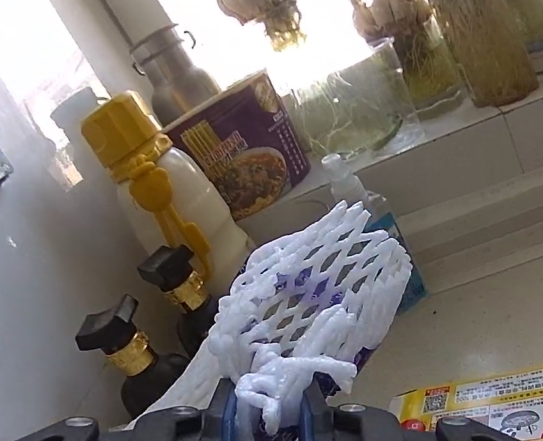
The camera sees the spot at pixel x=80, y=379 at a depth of 247 mm.
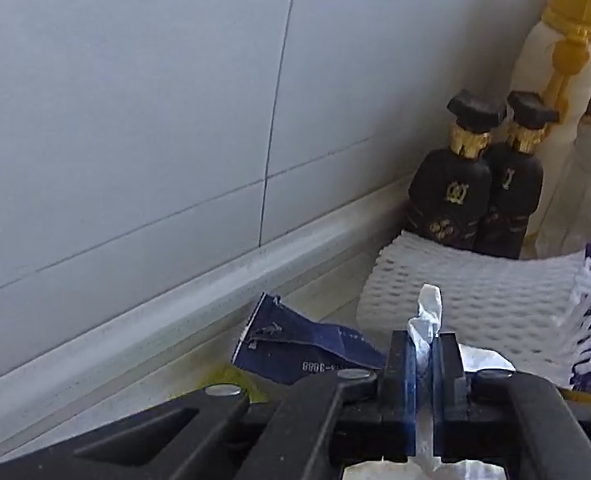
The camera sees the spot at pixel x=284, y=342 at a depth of 296 mm.
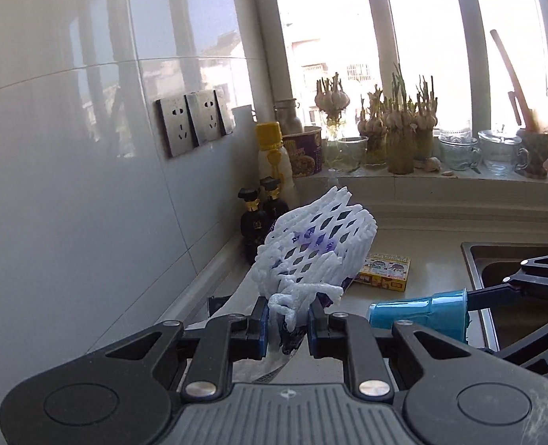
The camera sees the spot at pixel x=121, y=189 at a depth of 289 mm.
